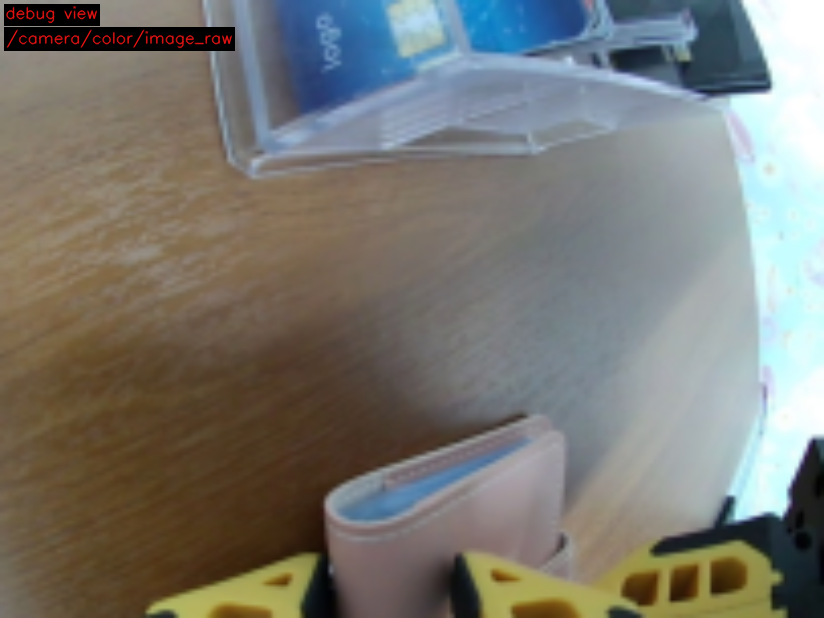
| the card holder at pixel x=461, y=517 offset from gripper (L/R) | 10 millimetres right |
